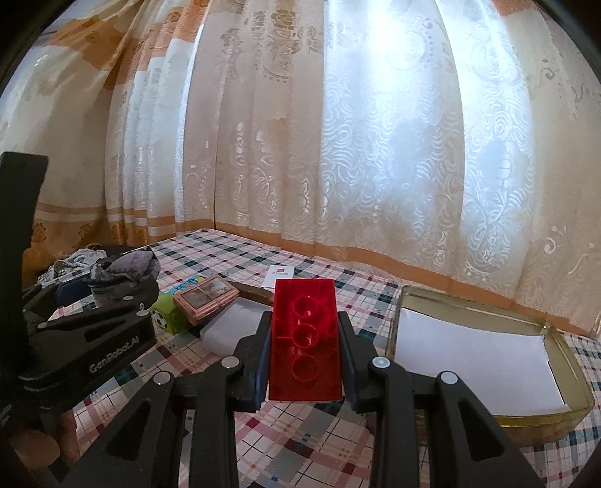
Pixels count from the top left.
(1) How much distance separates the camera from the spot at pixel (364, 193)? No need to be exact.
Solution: 0.42 m
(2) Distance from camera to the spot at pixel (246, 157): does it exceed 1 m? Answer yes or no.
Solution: No
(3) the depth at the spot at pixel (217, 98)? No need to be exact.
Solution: 0.47 m
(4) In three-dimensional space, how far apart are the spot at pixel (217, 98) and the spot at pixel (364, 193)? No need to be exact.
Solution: 0.46 m
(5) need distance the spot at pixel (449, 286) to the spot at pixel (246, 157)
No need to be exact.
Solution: 0.52 m
